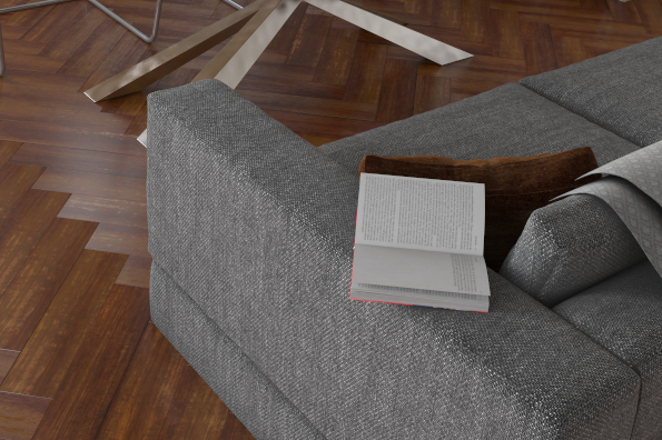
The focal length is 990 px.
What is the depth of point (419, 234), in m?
1.662
